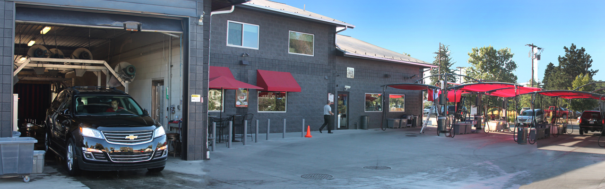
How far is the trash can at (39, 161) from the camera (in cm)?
672.3
